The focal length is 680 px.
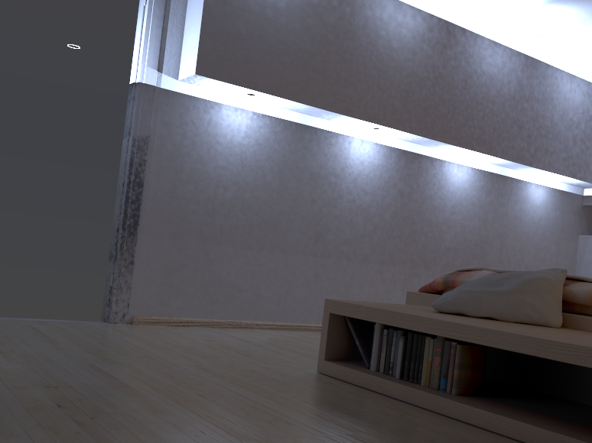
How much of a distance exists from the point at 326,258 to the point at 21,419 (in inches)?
116

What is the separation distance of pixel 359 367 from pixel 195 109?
1.95m

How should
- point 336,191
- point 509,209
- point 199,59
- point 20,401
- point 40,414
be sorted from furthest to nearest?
point 509,209 → point 336,191 → point 199,59 → point 20,401 → point 40,414

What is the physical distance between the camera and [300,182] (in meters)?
4.32

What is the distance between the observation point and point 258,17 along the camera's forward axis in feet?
12.7

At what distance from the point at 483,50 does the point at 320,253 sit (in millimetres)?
1936

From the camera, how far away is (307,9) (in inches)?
160

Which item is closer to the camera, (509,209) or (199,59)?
(199,59)

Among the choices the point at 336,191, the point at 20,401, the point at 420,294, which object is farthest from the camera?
the point at 336,191

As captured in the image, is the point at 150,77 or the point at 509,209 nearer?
the point at 150,77

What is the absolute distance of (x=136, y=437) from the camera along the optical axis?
1.57 meters

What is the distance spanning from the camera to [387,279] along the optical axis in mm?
4716

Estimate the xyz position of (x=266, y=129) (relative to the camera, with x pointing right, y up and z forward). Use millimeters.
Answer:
(-178, 560, 4174)

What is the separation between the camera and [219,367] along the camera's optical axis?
2650 mm

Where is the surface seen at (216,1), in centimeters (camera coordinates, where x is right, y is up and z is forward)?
(-43, 119, 374)

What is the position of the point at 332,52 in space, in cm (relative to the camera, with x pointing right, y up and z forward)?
(22, 103, 416)

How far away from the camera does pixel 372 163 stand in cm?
463

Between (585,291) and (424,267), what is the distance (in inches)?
91.6

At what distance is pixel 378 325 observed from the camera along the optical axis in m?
2.58

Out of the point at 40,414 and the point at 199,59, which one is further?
the point at 199,59

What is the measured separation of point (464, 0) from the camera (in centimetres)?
474

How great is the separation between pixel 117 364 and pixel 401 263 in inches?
107

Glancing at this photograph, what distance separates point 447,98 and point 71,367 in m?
3.26
